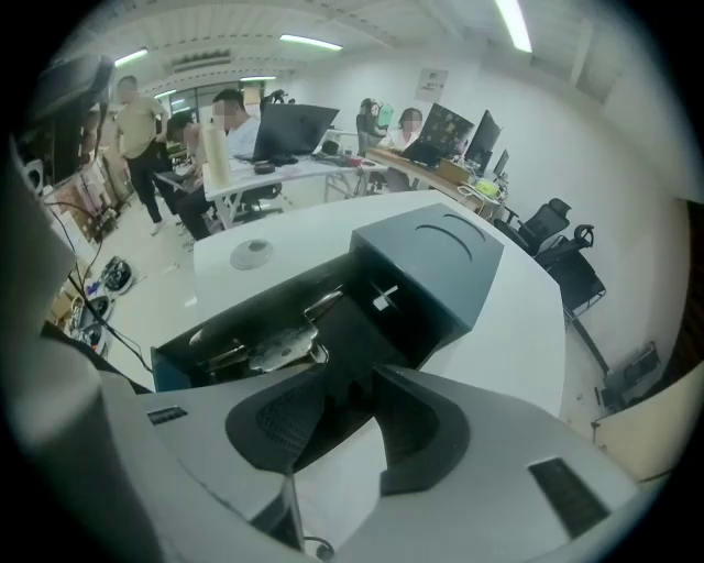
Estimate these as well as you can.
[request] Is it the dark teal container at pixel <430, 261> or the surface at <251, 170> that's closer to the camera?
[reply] dark teal container at pixel <430, 261>
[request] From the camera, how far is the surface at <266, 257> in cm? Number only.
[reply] 25.2
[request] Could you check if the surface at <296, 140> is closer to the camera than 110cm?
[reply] yes
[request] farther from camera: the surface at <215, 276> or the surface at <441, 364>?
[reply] surface at <215, 276>
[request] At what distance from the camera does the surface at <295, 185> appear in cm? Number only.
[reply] 212.5
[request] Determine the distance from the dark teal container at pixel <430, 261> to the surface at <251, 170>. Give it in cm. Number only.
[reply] 74.8
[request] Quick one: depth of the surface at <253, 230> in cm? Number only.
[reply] 29.4
